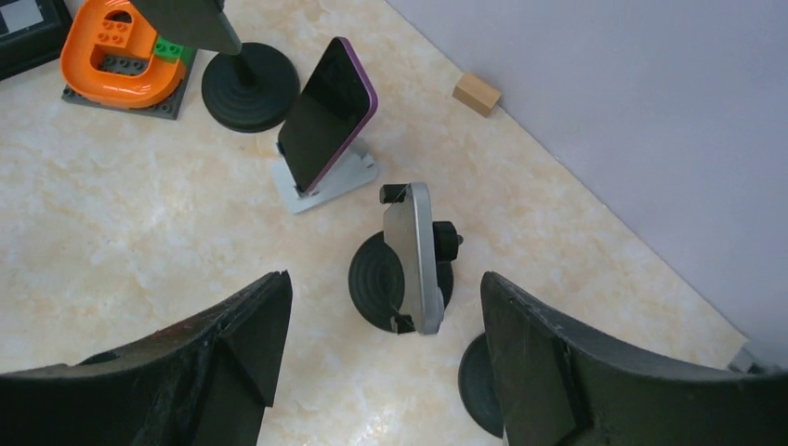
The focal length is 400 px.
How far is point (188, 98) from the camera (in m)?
0.473
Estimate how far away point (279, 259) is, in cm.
43.8
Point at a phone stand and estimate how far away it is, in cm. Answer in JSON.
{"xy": [425, 241], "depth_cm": 18.0}
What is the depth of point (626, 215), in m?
0.460
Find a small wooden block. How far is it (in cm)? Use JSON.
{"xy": [474, 93], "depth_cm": 47.0}
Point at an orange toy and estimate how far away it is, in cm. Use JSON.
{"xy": [102, 36], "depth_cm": 44.9}
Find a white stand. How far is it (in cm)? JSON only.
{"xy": [354, 171], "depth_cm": 45.6}
